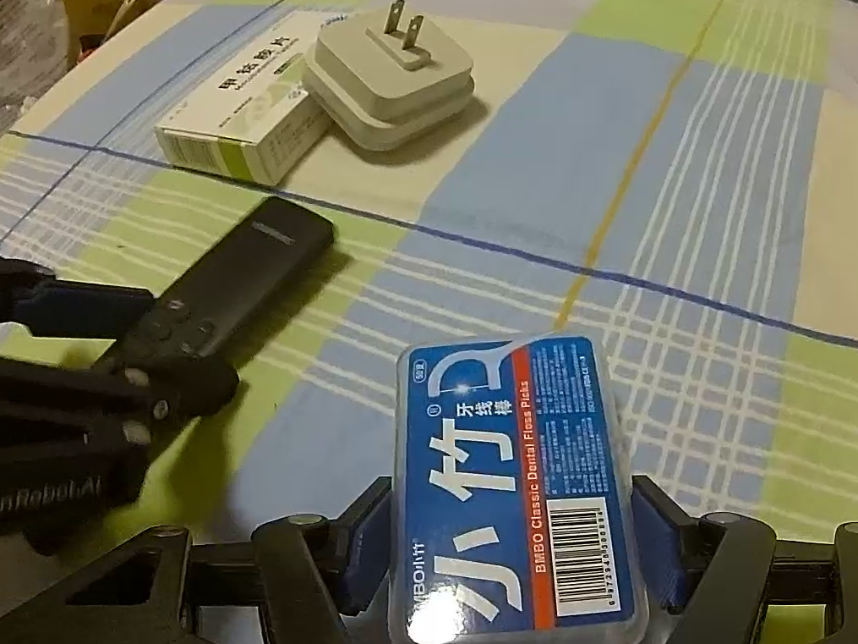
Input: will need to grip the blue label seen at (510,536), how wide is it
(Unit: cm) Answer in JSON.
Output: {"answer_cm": 4.3}
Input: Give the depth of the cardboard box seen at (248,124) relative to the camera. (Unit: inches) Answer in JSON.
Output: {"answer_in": 9.7}
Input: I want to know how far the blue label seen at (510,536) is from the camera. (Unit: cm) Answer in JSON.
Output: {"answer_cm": 11.8}
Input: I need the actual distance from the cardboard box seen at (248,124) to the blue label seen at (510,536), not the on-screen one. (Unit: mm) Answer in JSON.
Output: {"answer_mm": 215}
